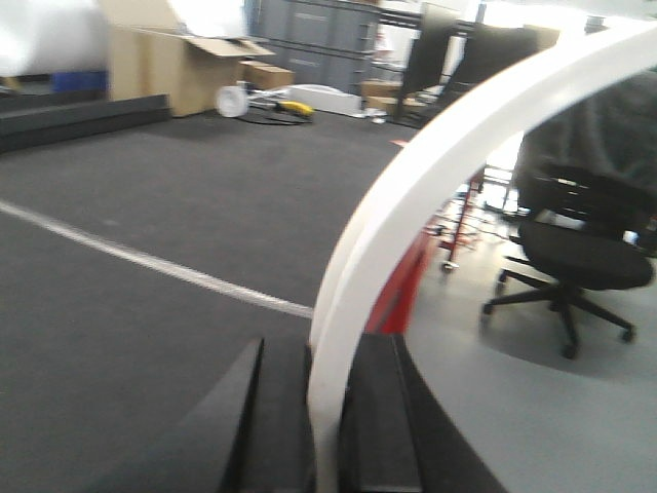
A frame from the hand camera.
### At what distance from the camera does the spot at pixel (x=301, y=183) appear?
1.22 metres

### From this vantage point, how far off is the spot at pixel (x=77, y=337)?
0.63 metres

### Can you see whether the spot at pixel (x=470, y=307) or the spot at pixel (x=43, y=36) is farther from the camera?
The spot at pixel (x=470, y=307)

### Work out how far the spot at pixel (x=26, y=95) is from the camera's viewpoint.
1.61 metres

### From this vantage point, how far off is the spot at pixel (x=247, y=90)?
2.20 metres

### Is the camera more than 0.07 metres away from the spot at pixel (x=413, y=416)?
Yes

### From the spot at pixel (x=301, y=183), how far is the spot at pixel (x=413, y=416)?
1.14 metres

